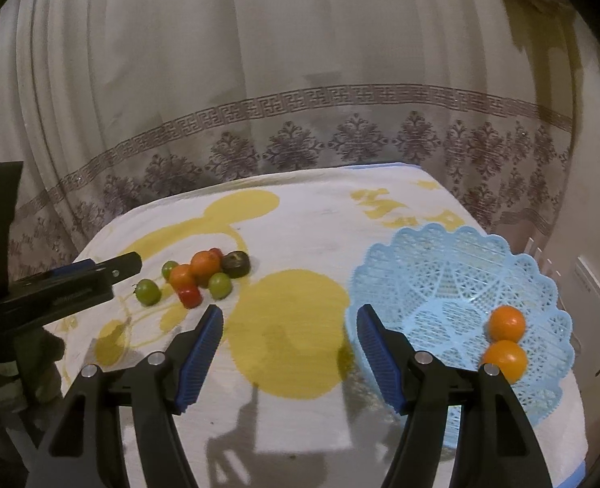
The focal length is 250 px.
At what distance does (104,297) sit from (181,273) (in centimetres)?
17.4

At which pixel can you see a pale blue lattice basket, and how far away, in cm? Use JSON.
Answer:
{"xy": [432, 264], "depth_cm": 23.4}

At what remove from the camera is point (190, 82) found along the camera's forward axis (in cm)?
43.5

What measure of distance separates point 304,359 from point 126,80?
2.234 ft

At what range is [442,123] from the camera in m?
0.471

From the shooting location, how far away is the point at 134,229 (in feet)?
1.469

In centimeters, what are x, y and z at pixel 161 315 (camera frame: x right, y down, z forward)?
(-17.6, 9.1, 27.1)

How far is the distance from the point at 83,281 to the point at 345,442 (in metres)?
0.211

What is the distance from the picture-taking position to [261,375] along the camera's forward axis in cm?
20.1

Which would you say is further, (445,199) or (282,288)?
(445,199)

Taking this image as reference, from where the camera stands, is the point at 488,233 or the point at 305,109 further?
the point at 488,233

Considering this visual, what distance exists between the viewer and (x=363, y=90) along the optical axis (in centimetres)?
47.2

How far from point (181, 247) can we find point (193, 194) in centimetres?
20.5

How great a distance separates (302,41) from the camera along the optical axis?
0.403 m

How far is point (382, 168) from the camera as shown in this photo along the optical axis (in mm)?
480

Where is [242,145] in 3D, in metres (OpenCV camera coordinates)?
(-0.137, -0.241, 0.560)

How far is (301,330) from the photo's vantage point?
9.19 inches

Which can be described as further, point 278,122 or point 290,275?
point 278,122
